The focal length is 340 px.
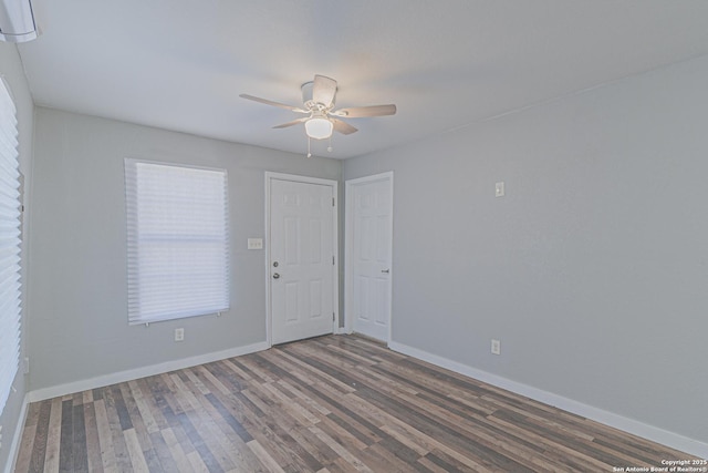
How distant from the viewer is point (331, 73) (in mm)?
2273

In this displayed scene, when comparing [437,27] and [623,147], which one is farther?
[623,147]

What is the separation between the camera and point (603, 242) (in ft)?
8.07

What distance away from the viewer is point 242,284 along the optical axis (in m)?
3.96

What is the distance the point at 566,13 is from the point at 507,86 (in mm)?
800

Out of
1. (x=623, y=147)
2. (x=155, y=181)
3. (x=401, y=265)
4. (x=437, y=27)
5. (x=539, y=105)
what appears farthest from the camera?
(x=401, y=265)

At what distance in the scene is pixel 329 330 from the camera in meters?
4.74

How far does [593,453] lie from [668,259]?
51.5 inches

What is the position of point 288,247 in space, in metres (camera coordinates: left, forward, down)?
(0.84, 4.35, 0.14)

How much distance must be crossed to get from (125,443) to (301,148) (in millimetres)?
3228

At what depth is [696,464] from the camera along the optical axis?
2.00 metres

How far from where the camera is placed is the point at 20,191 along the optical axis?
230 centimetres

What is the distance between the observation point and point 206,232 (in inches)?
145

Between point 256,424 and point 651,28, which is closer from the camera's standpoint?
point 651,28

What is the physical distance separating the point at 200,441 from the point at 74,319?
1.69 meters

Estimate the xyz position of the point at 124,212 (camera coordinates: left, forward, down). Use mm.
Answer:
(2157, 3209, -229)

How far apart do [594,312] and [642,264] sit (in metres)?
0.46

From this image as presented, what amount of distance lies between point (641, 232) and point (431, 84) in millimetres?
1733

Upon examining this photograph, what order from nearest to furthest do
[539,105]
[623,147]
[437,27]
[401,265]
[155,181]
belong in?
[437,27], [623,147], [539,105], [155,181], [401,265]

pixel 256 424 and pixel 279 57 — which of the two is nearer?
pixel 279 57

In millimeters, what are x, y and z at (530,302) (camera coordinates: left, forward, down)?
(-1477, 2859, 556)

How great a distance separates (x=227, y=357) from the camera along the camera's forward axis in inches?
151

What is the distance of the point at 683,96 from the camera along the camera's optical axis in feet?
7.01
